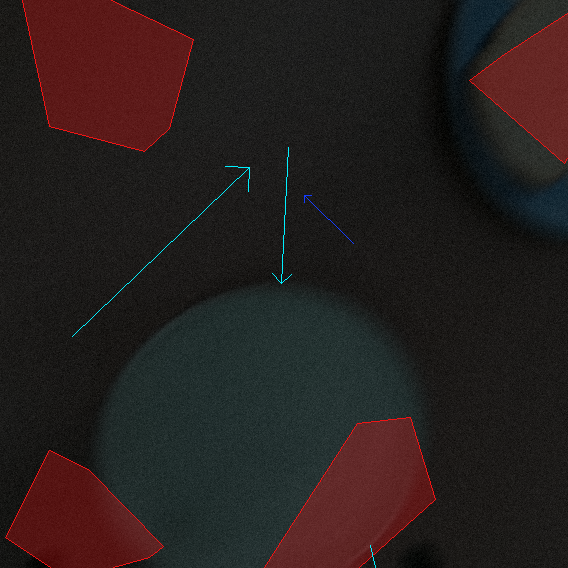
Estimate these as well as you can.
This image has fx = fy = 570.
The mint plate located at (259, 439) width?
20.6 cm.
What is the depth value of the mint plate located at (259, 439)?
36.7 cm.
